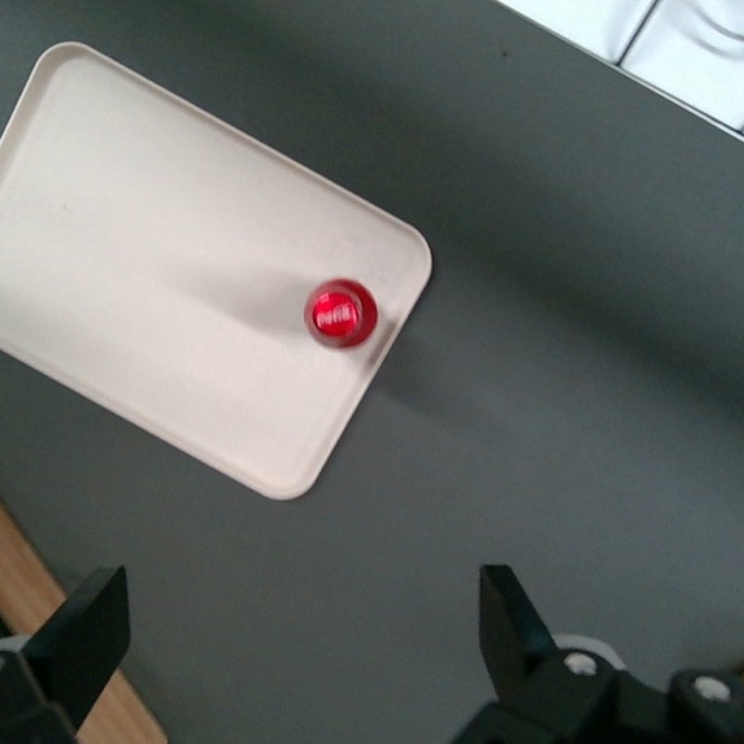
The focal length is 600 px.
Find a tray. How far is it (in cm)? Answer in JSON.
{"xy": [138, 251], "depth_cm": 52.3}
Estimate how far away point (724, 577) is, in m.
0.545
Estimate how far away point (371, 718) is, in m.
0.567
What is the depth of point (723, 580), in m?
0.546
